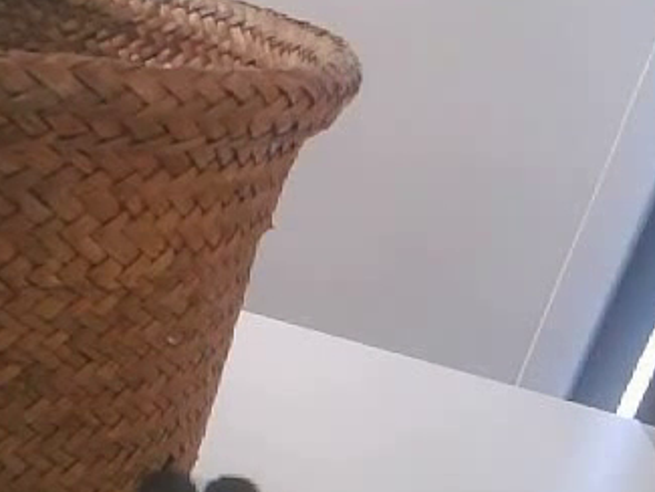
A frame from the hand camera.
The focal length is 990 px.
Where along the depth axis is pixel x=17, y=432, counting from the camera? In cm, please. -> 27.3 cm.
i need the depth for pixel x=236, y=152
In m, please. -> 0.265 m.
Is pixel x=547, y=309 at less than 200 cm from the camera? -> Yes.
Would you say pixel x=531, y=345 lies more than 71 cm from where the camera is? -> Yes.
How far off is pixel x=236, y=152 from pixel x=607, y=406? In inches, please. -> 35.5 in.
